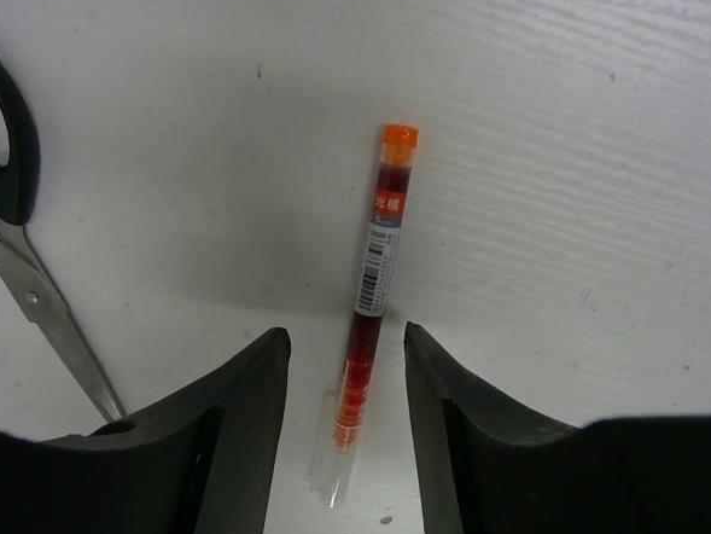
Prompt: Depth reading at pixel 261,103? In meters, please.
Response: ~0.141 m

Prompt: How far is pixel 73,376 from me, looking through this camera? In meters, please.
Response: ~0.185 m

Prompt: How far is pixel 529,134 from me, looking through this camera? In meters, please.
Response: ~0.137 m

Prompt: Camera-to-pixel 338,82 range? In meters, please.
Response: ~0.137 m

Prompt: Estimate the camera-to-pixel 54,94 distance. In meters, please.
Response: ~0.147 m

